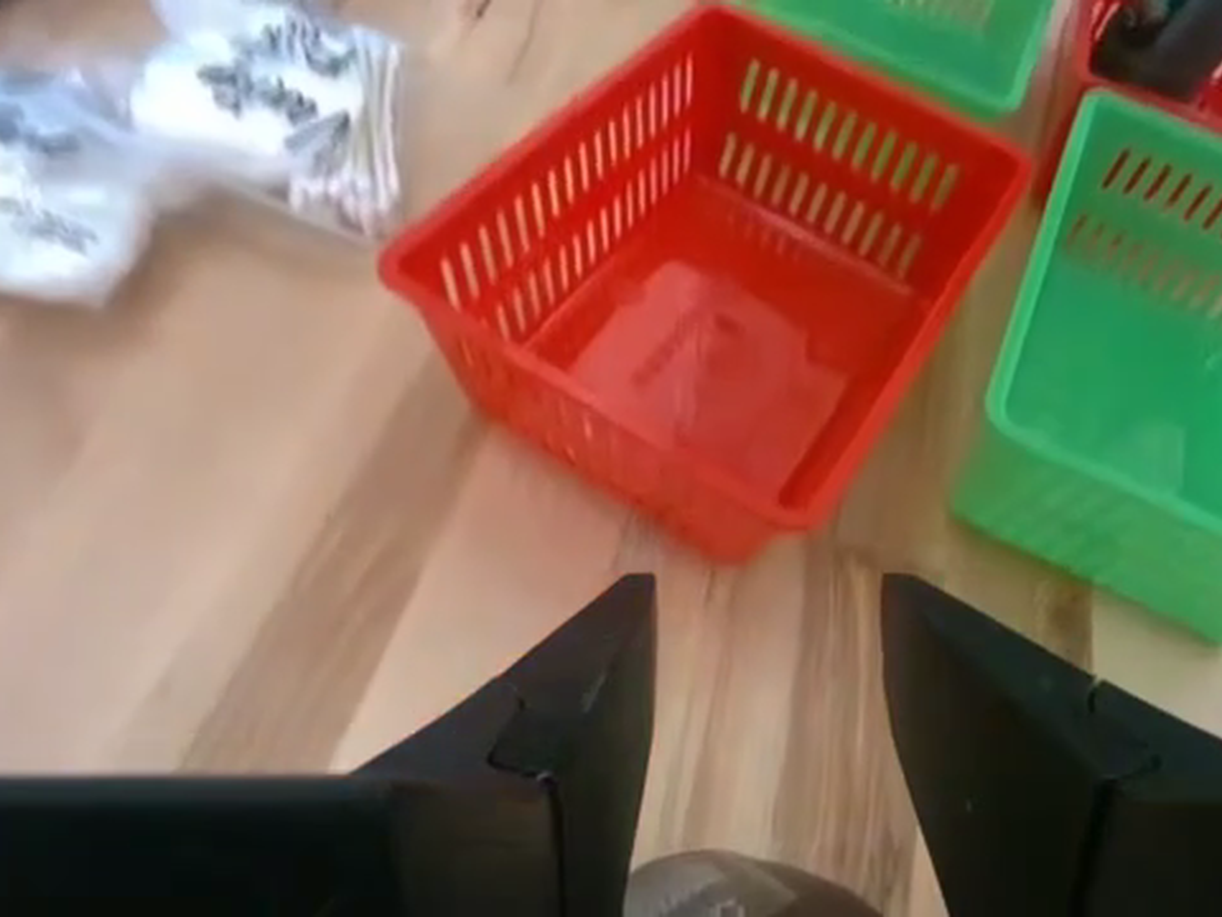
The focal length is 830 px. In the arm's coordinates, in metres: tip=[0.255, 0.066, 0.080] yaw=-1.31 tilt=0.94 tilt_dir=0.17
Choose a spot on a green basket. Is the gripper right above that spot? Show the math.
Green basket: at (1213, 462)
Spot straight below the gripper: (697, 779)
Offset right in the picture ≈ 0.169 m
Offset up in the picture ≈ 0.104 m
Picture right, in the arm's axes = (cos(yaw), sin(yaw)) = (cos(-1.31), sin(-1.31)) = (0.258, -0.966)
Picture up, in the arm's axes = (-sin(yaw), cos(yaw)) = (0.966, 0.258)
Move = offset right × picture right + offset up × picture up = 0.169 × (0.258, -0.966) + 0.104 × (0.966, 0.258) = (0.144, -0.136) m
Goal = tip + move = (0.255, 0.066) + (0.144, -0.136) = (0.399, -0.070) m
Distance to move = √(0.144² + (-0.136)²) = 0.198 m
Lined up (within 0.02 m)? 0.198 ≥ 0.02, so no
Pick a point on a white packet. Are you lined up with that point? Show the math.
White packet: at (24, 199)
Spot straight below the gripper: (697, 779)
Offset right in the picture ≈ -0.180 m
Offset up in the picture ≈ 0.128 m
Picture right, in the arm's axes = (cos(yaw), sin(yaw)) = (cos(-1.31), sin(-1.31)) = (0.258, -0.966)
Picture up, in the arm's axes = (-sin(yaw), cos(yaw)) = (0.966, 0.258)
Move = offset right × picture right + offset up × picture up = -0.180 × (0.258, -0.966) + 0.128 × (0.966, 0.258) = (0.077, 0.207) m
Goal = tip + move = (0.255, 0.066) + (0.077, 0.207) = (0.332, 0.273) m
Distance to move = √(0.077² + 0.207²) = 0.221 m
Lined up (within 0.02 m)? 0.221 ≥ 0.02, so no
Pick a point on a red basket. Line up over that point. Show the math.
Red basket: at (686, 281)
Spot straight below the gripper: (697, 779)
Offset right in the picture ≈ -0.005 m
Offset up in the picture ≈ 0.155 m
Picture right, in the arm's axes = (cos(yaw), sin(yaw)) = (cos(-1.31), sin(-1.31)) = (0.258, -0.966)
Picture up, in the arm's axes = (-sin(yaw), cos(yaw)) = (0.966, 0.258)
Move = offset right × picture right + offset up × picture up = -0.005 × (0.258, -0.966) + 0.155 × (0.966, 0.258) = (0.148, 0.045) m
Goal = tip + move = (0.255, 0.066) + (0.148, 0.045) = (0.403, 0.111) m
Distance to move = √(0.148² + 0.045²) = 0.155 m
Lined up before moving (within 0.02 m)? 0.155 ≥ 0.02, so no
